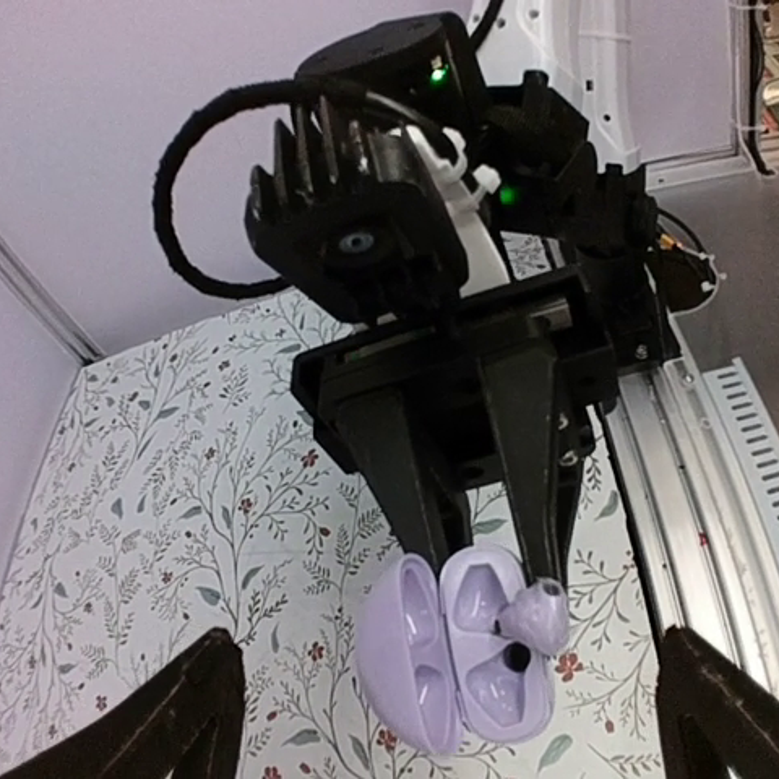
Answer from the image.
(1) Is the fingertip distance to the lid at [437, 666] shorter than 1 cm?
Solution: no
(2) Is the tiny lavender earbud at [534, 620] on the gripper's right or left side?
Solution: right
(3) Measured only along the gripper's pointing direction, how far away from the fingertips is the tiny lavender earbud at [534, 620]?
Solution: 1.2 cm
